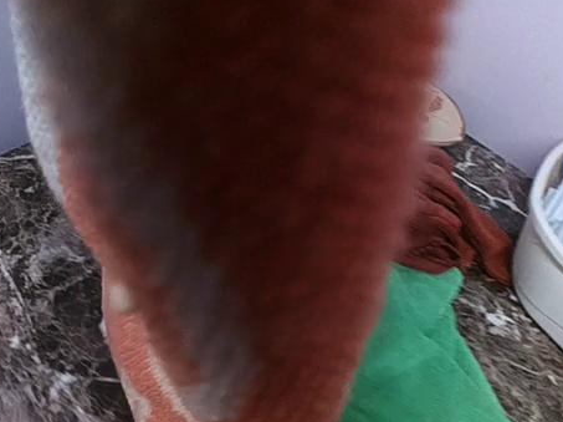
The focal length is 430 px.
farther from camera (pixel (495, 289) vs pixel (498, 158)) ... Pixel (498, 158).
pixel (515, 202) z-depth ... 40.9 centimeters.
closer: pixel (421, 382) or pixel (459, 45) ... Pixel (421, 382).
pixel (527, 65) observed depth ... 42.9 centimeters.
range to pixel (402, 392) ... 22.2 centimeters.
